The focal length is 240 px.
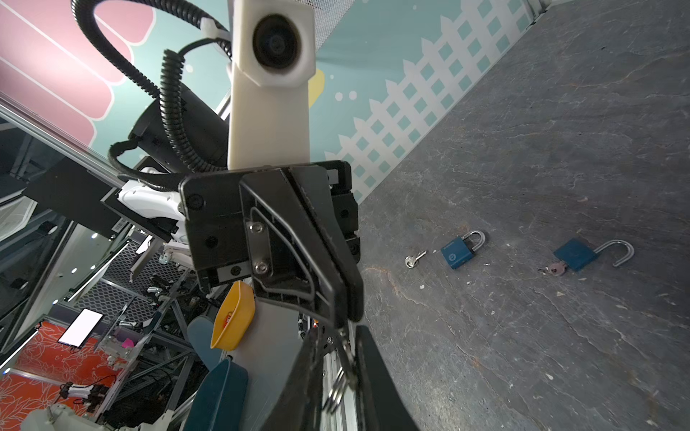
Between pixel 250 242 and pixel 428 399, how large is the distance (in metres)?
0.30

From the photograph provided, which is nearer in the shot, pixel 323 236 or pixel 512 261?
pixel 323 236

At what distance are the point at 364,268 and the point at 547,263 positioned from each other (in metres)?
0.31

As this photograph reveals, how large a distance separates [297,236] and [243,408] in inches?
25.89

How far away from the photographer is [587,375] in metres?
0.21

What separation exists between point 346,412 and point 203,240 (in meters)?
0.36

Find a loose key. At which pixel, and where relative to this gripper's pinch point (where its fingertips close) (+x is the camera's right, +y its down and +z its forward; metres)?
[412,259], offset (0.130, 0.036, 0.331)

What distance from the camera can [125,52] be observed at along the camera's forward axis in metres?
0.55

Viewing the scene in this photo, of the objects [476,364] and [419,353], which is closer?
[476,364]

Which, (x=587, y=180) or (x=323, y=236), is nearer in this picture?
(x=323, y=236)

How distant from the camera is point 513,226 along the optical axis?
1.071 ft

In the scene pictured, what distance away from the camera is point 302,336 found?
21.16 inches

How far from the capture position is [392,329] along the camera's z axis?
0.38 m

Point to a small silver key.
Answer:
(346,354)

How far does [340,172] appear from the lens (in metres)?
0.17

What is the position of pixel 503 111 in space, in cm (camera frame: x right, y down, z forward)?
(31.6, -17.2, 46.4)

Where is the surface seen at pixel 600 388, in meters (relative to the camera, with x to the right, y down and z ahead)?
(0.215, 0.140, 0.199)

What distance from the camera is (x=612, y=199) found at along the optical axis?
10.32 inches

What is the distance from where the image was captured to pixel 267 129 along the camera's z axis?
0.426ft
